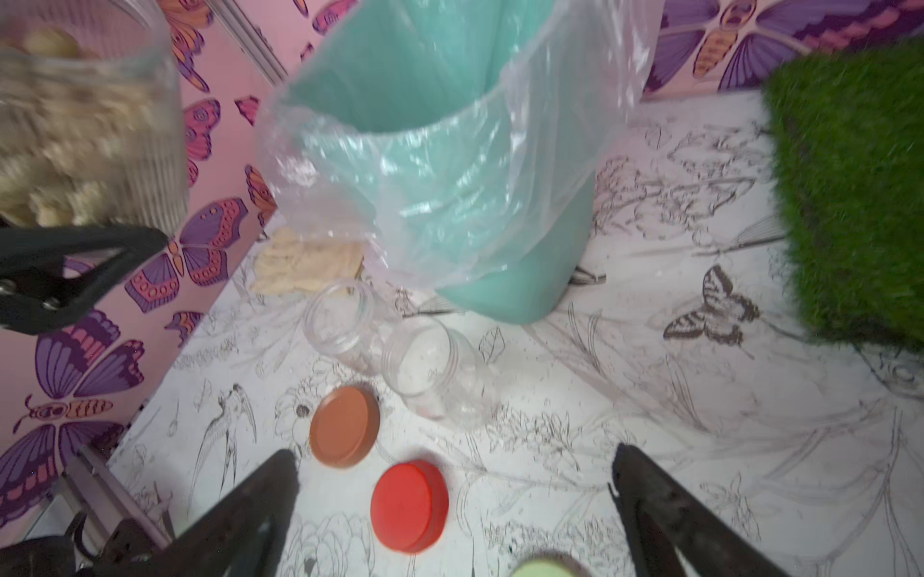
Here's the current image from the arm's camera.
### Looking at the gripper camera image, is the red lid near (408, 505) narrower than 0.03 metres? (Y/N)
N.

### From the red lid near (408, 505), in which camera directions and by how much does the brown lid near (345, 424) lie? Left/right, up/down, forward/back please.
0.08 metres left, 0.04 metres up and 0.07 metres forward.

